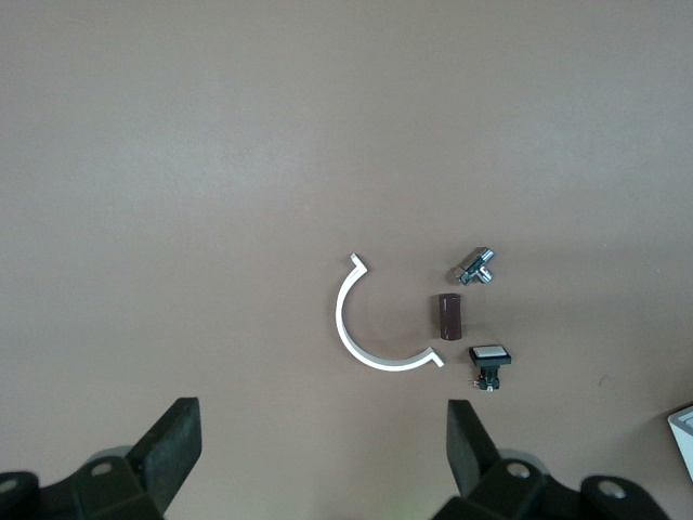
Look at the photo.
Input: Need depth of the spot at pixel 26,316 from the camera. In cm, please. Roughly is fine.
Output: 60 centimeters
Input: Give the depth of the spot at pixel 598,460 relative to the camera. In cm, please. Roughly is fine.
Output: 63 centimeters
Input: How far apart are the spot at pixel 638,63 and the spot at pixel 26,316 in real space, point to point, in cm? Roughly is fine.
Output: 91 centimeters
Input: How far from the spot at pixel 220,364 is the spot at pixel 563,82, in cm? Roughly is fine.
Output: 61 centimeters
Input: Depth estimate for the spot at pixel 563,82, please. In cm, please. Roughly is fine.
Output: 55 centimeters
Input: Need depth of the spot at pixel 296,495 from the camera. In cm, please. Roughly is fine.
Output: 64 centimeters
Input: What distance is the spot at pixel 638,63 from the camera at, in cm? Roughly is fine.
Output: 55 centimeters
